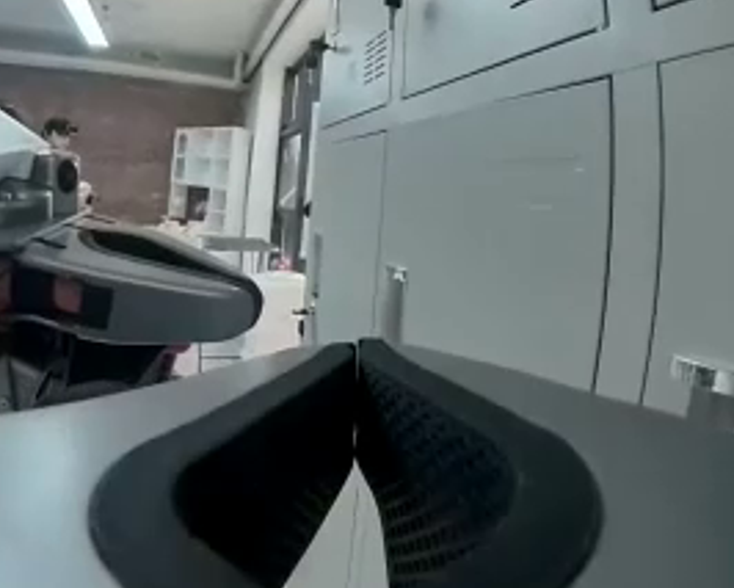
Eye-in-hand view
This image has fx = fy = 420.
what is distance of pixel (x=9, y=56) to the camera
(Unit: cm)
about 272 centimeters
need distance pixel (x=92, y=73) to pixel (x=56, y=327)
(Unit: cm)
about 430 centimeters
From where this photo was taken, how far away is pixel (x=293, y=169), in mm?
about 3322 millimeters
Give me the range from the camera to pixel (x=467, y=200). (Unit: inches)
about 13 inches
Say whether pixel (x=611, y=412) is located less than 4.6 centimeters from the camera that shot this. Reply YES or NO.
NO
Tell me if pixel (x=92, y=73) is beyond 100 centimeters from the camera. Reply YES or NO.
YES
